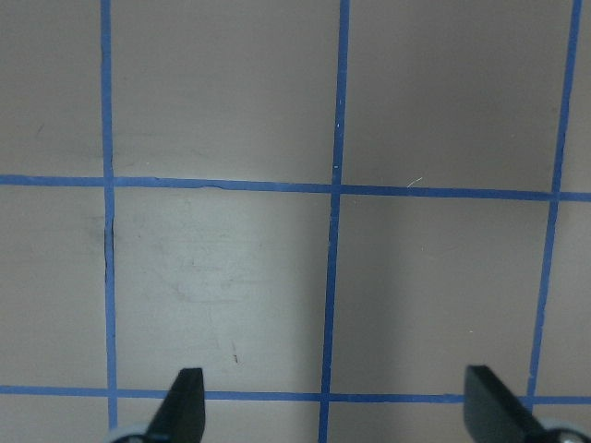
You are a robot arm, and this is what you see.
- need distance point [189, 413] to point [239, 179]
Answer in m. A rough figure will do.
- approximately 0.35m
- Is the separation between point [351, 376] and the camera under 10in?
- no
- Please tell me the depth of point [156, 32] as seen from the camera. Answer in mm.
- approximately 434mm
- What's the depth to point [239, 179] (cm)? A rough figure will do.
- approximately 46cm
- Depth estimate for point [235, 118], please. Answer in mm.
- approximately 448mm
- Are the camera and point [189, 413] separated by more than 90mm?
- yes
